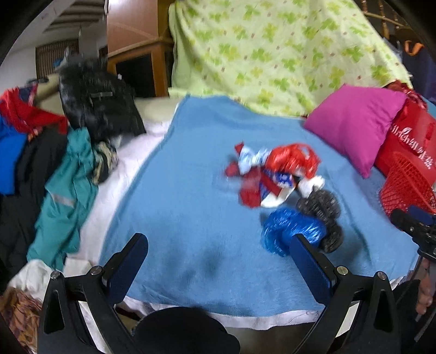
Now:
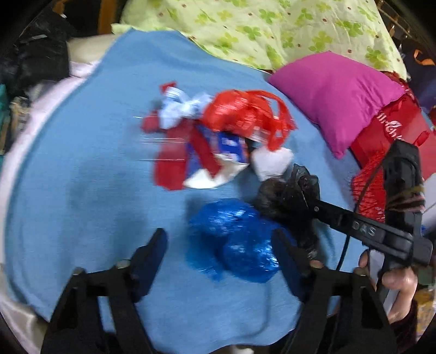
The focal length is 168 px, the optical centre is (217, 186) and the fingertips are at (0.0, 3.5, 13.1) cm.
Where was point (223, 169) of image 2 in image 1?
[282, 191]
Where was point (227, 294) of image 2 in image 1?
[288, 264]
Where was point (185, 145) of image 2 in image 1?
[258, 181]
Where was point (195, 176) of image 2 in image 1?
[266, 197]
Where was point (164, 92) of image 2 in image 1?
[239, 150]
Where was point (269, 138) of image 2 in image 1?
[306, 171]
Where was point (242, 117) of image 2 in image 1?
[288, 162]
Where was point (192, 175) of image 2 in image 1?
[265, 198]
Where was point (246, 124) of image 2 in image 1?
[291, 165]
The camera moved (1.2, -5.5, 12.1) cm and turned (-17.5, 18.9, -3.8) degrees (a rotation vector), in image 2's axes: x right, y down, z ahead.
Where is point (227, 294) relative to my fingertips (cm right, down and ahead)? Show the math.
Match in image 1: (288, 264)
Lens distortion: large, but it has little effect on this depth
With the camera's turn undone = (288, 264) rotated by (17.5, -18.9, 3.8) degrees = (222, 206)
Disparity in y = 206 - 294 = -88 px
Pixels from centre = 206 - 186 = 20 px
Depth = (focal length * move down - pixels from centre * move ahead) / disparity = (168 * (-5.5) - 20 * 12.1) / (-88) = (-924 - 242) / (-88) = -1166 / (-88) = 13.2 cm
Right of the camera ~ 1.0 cm
Down from the camera ~ 10.0 cm
From the fingertips = (right, down, depth) - fingertips = (1.0, 10.0, 13.2) - (0.0, 3.5, 13.1) = (1.0, 6.5, 0.1) cm
Between the fingers? no
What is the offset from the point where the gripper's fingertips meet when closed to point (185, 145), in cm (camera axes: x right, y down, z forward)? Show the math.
Match in image 1: (258, 181)
Lens distortion: too large to triangulate
Depth by eye ~ 19.5 cm
Right of the camera ~ -3.7 cm
Down from the camera ~ -5.0 cm
From the fingertips = (right, down, depth) - fingertips = (-3.7, -5.0, 19.5) - (0.0, 3.5, 13.1) = (-3.7, -8.5, 6.4) cm
Between the fingers? no
